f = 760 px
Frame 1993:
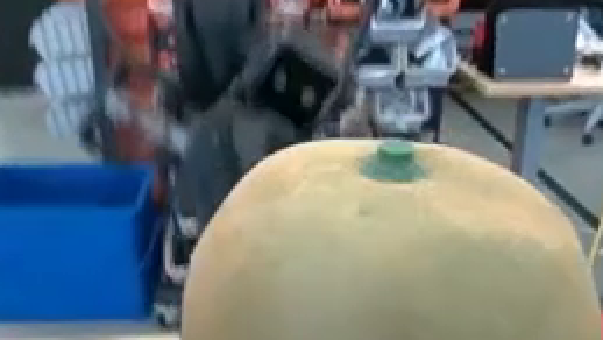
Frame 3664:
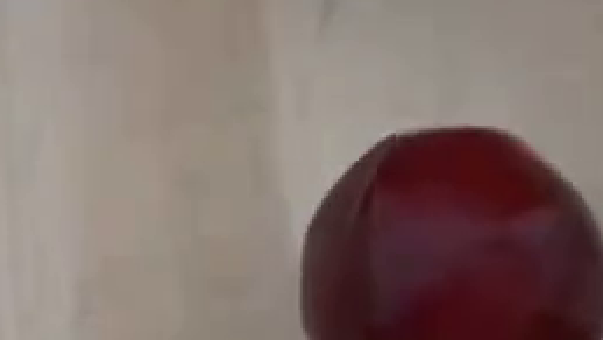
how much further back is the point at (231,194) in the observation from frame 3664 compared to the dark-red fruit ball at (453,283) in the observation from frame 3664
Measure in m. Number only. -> 0.05
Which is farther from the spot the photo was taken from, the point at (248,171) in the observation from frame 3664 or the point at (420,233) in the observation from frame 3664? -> point at (248,171) in the observation from frame 3664
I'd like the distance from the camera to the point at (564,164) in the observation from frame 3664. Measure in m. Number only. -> 0.15
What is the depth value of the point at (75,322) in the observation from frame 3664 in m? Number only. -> 0.16
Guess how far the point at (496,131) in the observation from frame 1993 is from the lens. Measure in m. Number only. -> 3.95
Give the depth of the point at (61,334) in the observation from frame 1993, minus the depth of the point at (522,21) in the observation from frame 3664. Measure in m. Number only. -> 2.25
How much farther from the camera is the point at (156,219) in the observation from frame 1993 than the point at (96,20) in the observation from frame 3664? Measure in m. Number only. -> 2.35
